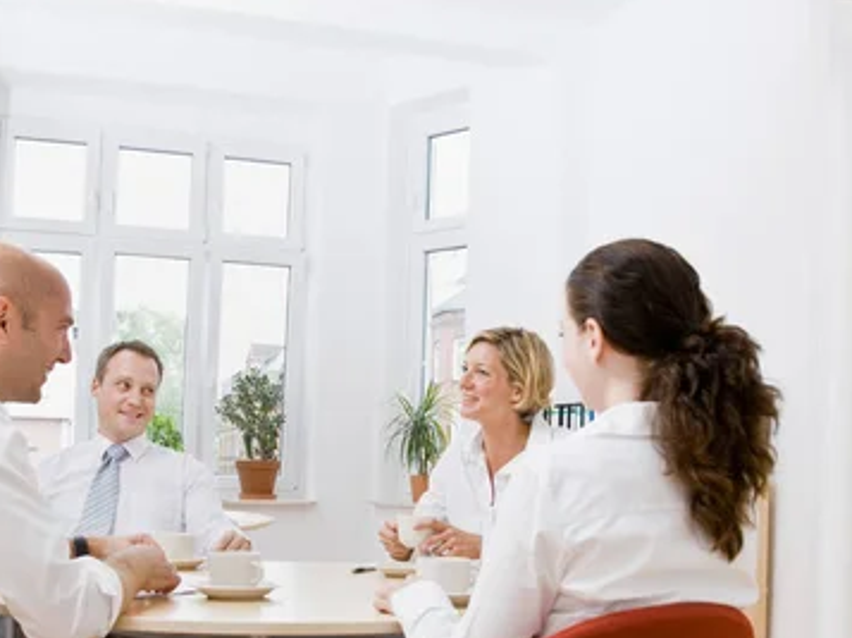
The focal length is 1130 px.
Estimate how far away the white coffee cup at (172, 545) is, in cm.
221.5
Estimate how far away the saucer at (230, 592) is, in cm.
193.5
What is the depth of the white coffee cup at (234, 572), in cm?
195.1
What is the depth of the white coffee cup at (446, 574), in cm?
192.5
